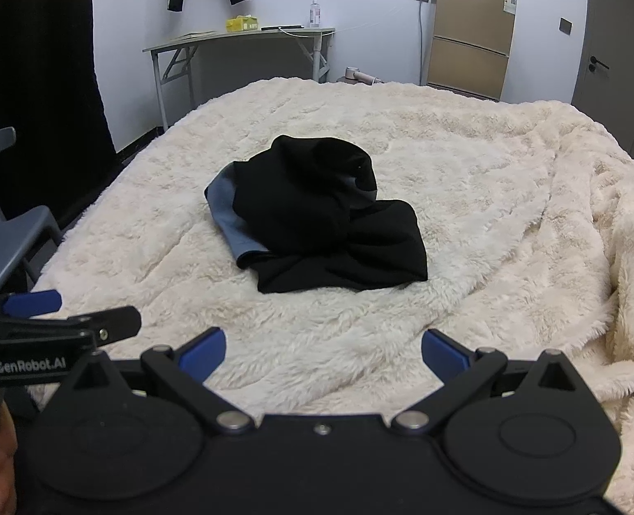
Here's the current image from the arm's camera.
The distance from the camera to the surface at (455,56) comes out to 102.1 centimetres.
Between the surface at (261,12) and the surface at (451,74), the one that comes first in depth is the surface at (451,74).
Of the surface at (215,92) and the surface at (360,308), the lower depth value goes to the surface at (360,308).
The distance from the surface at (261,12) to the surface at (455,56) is 109.5 centimetres.
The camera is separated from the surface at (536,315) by 25.3 centimetres.
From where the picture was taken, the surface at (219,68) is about 157.7 centimetres away.
